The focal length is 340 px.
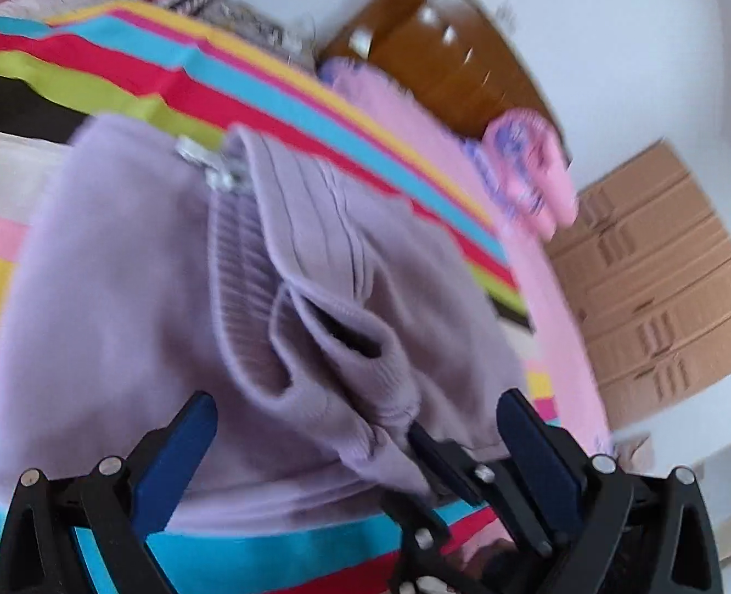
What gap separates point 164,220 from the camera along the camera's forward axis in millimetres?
150

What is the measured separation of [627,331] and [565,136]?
5.066ft

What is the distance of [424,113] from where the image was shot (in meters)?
1.380

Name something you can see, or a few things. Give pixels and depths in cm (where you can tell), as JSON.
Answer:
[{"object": "lilac pants", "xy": [128, 289], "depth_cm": 12.6}, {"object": "folded pink quilt", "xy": [529, 169], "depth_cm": 139.8}, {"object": "wardrobe", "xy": [660, 289]}]

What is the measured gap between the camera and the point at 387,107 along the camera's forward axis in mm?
1024

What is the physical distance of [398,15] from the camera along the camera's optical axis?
3.501 ft

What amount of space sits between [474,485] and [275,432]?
0.323 ft

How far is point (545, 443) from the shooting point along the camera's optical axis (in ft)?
0.251

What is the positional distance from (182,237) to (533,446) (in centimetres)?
17.5

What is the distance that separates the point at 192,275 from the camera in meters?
0.151

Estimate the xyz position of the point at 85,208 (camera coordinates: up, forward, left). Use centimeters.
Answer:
(4.3, 11.8, 13.4)

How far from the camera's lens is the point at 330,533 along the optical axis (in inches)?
6.43

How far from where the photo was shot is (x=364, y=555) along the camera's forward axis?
6.64 inches

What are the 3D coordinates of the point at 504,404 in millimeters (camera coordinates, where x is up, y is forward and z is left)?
(-36, 103, -47)

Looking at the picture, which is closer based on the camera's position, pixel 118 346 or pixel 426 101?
pixel 118 346

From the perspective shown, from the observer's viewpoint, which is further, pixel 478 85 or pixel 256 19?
pixel 478 85

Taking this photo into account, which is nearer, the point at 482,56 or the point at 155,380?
the point at 155,380

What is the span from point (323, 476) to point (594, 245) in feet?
9.847
